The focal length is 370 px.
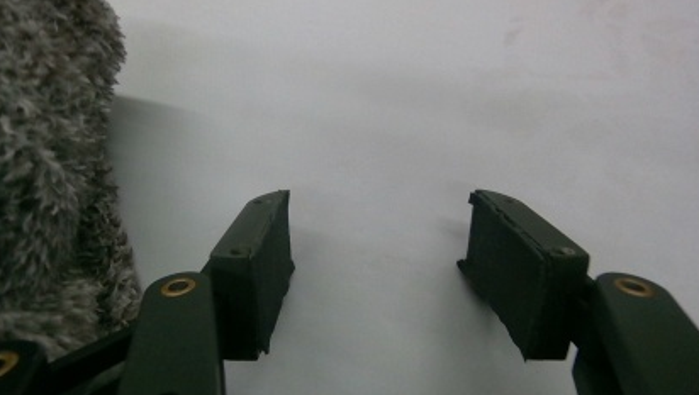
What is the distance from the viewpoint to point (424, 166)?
125 mm

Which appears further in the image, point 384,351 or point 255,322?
point 384,351

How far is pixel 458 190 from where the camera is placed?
0.398 ft

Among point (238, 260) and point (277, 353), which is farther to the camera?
point (277, 353)

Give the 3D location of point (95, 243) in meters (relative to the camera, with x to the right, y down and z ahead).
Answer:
(-0.064, 0.012, 0.092)

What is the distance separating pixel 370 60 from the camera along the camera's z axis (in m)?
0.14

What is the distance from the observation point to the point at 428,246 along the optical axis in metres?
0.11

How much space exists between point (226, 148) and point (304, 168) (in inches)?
1.15

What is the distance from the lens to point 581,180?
0.12 metres

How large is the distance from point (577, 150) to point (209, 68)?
140 millimetres

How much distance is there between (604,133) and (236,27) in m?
0.15

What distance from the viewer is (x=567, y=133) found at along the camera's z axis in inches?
5.10

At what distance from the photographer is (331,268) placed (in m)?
0.11

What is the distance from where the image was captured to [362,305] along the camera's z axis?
10.7 centimetres

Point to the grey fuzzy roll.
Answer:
(50, 163)

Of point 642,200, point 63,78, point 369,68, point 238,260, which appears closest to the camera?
point 238,260

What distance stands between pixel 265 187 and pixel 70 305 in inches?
2.39

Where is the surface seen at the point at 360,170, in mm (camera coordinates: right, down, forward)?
(4, -9, 126)
